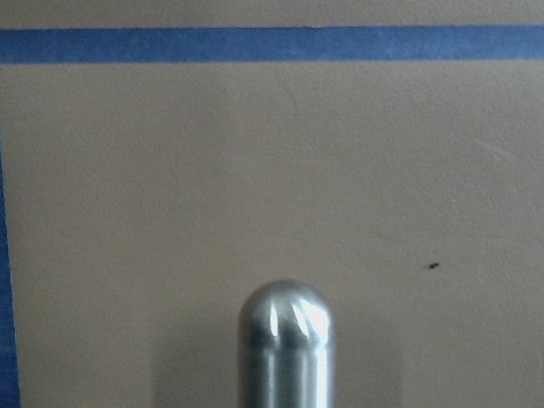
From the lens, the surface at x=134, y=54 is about 15.4 cm away.
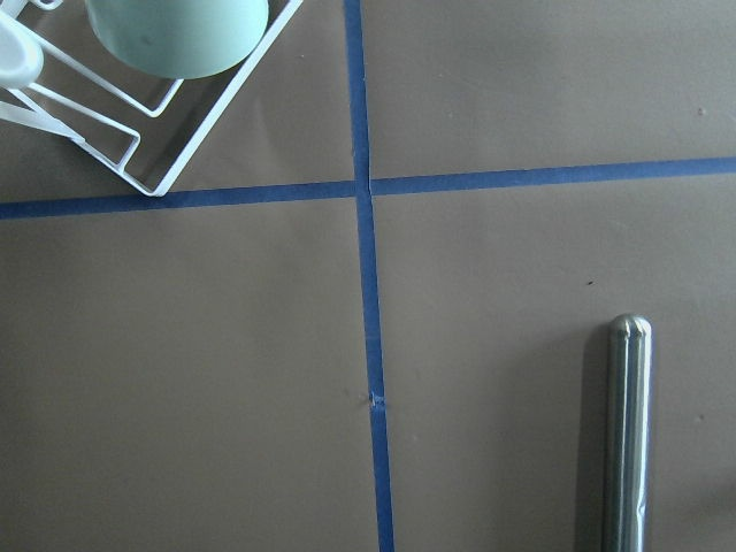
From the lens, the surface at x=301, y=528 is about 34.5 cm away.
